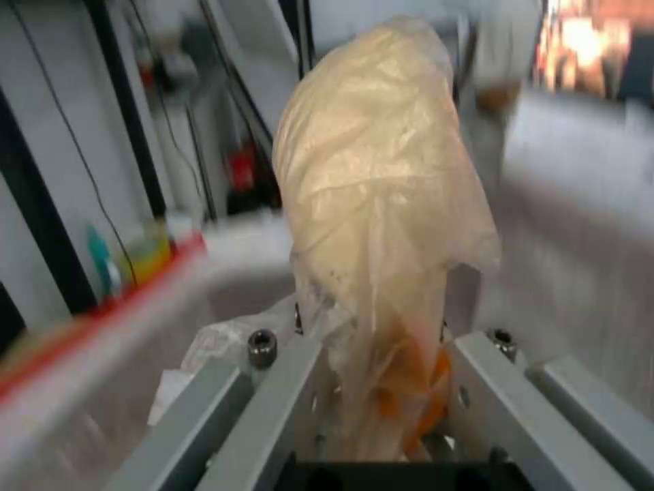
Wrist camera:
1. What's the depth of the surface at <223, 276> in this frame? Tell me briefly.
21.5 centimetres or so.
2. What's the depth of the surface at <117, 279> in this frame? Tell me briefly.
91.6 centimetres or so.
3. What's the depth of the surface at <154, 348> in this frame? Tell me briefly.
19.6 centimetres or so.
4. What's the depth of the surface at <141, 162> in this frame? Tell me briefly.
117.9 centimetres or so.
